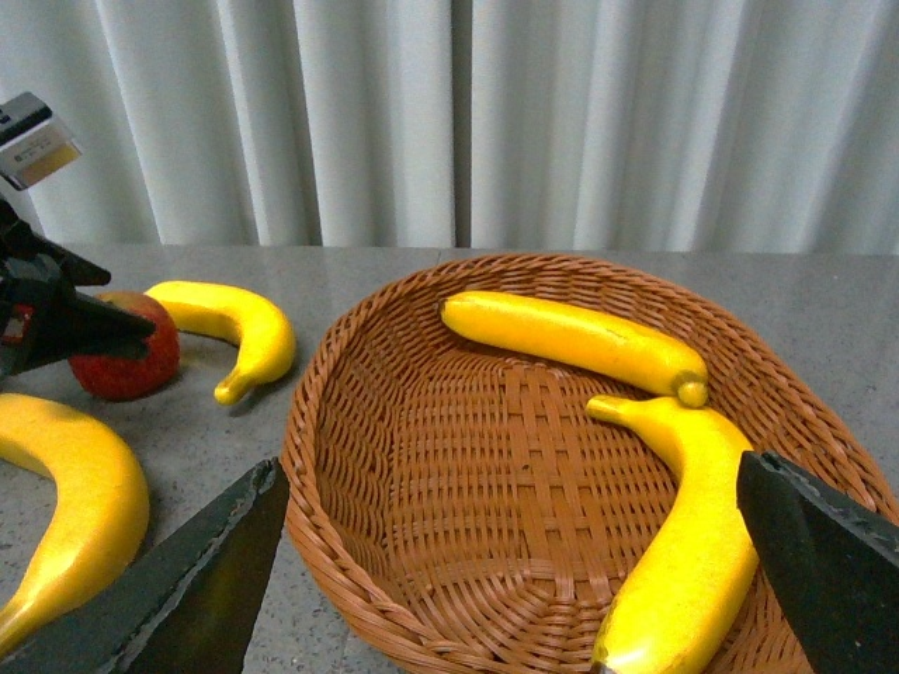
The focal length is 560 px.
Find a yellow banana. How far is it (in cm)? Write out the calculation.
Position in the image: (600, 343)
Opposite edges: (449, 299), (707, 377)
Apparent span = sqrt((707 - 449)^2 + (377 - 299)^2) = 270 px
True span ≈ 17.6 cm
Depth = focal length * true span / apparent span = 560 * 17.6 / 270 = 36.5 cm
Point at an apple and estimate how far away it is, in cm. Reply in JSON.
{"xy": [110, 378], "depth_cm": 36.8}
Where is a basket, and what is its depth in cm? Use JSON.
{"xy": [472, 520], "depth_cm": 27.7}
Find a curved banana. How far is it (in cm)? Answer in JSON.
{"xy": [92, 539], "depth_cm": 23.8}
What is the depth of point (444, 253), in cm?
62.0
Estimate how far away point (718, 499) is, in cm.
23.3
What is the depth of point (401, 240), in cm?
66.3
